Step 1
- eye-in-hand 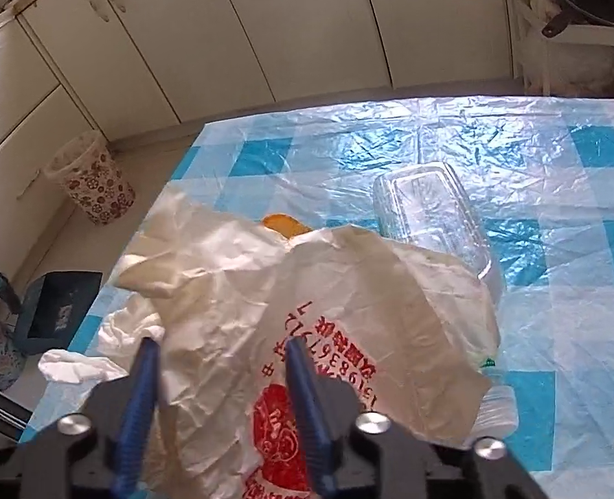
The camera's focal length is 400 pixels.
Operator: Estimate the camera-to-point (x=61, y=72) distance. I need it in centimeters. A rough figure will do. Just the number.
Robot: 113
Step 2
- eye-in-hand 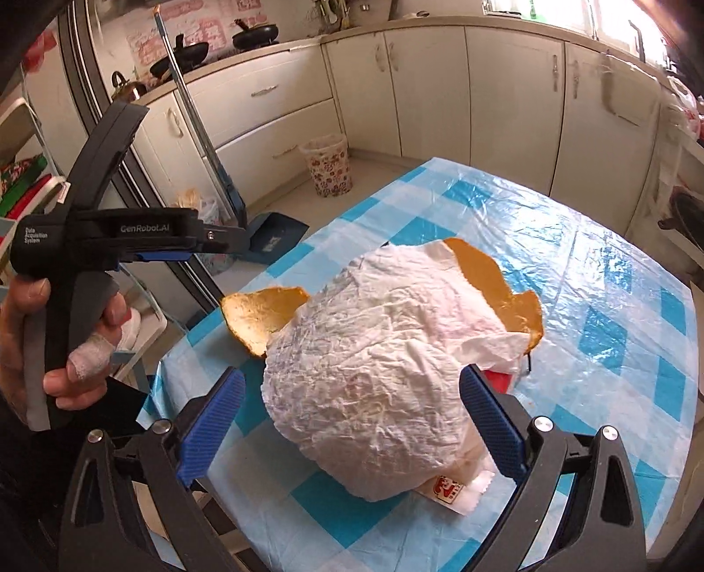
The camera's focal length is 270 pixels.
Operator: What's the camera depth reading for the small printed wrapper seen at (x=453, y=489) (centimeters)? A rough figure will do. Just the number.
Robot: 13
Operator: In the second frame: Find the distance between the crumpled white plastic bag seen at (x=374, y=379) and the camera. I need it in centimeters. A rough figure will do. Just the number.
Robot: 12
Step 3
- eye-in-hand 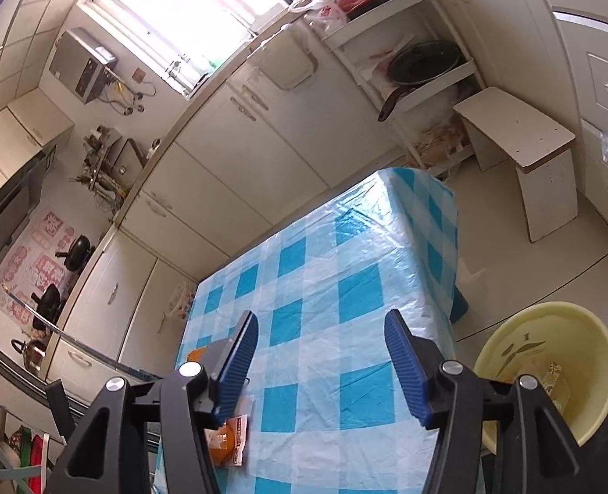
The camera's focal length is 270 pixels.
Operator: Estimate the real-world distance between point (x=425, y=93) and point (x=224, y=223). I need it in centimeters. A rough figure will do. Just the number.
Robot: 109
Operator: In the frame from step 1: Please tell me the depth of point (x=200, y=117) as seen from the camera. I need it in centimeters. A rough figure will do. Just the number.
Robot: 126
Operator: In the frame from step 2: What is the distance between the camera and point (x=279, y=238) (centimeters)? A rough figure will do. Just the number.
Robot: 104
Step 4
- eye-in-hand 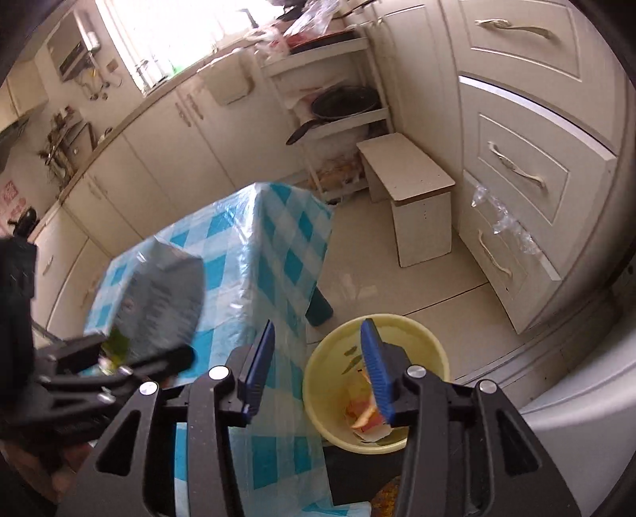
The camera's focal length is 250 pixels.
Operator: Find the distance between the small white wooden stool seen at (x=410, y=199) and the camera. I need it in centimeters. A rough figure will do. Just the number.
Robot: 51
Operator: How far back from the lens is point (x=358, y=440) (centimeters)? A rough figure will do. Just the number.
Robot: 32
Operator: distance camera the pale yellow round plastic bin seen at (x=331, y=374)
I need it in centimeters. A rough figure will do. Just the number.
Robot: 40
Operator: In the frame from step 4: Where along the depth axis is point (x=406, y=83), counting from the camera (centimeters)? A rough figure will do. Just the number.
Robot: 50
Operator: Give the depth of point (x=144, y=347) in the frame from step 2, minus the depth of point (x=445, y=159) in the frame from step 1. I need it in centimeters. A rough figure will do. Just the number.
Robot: 6
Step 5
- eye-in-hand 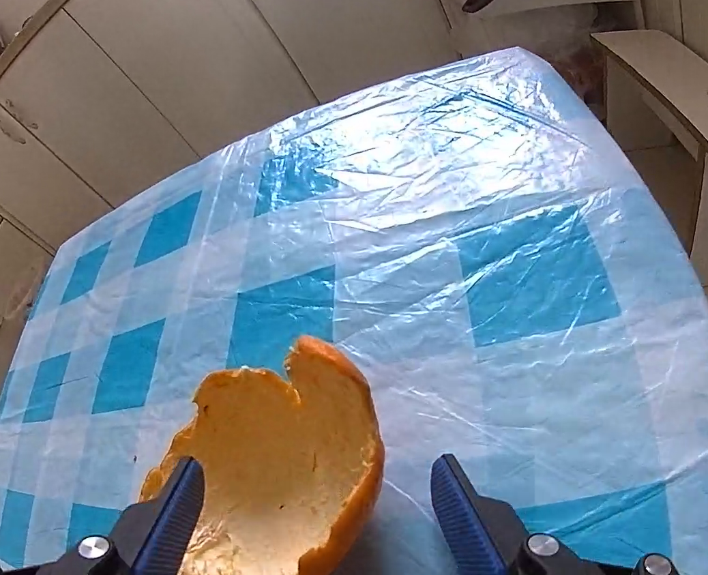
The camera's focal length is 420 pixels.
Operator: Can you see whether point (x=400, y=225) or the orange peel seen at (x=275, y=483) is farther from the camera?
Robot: point (x=400, y=225)
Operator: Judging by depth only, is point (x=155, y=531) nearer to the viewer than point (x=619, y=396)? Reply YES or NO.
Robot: YES
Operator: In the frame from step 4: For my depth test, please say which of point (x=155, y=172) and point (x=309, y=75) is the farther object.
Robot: point (x=155, y=172)
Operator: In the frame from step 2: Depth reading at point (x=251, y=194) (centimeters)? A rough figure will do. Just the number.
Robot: 113
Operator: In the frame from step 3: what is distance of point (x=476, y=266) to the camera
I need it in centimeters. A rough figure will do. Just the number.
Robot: 60
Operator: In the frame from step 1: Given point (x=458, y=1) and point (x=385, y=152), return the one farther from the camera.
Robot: point (x=458, y=1)
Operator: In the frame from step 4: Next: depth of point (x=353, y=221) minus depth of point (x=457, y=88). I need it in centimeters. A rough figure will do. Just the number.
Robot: 57
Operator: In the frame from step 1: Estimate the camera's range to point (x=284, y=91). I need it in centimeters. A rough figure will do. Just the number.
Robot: 113
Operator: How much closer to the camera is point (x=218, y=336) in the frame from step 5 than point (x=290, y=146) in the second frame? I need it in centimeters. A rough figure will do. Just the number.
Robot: 94
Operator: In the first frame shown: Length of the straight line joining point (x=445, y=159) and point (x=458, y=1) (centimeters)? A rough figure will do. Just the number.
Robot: 78
